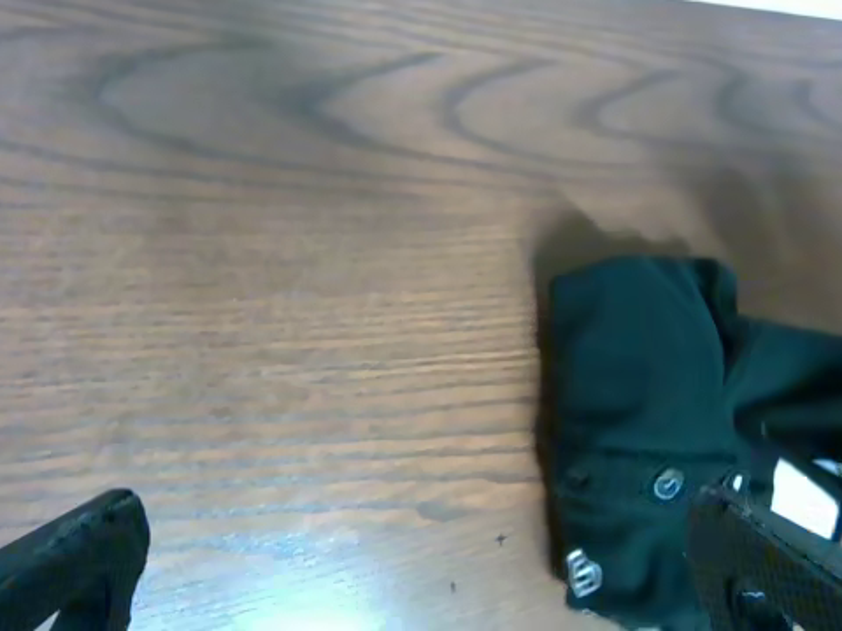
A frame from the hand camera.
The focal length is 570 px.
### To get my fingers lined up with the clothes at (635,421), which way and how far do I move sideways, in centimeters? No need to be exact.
right by 12

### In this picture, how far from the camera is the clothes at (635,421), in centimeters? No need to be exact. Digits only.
31

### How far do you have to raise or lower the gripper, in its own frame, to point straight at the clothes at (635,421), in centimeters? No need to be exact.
down by 11

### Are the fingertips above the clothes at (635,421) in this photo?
no

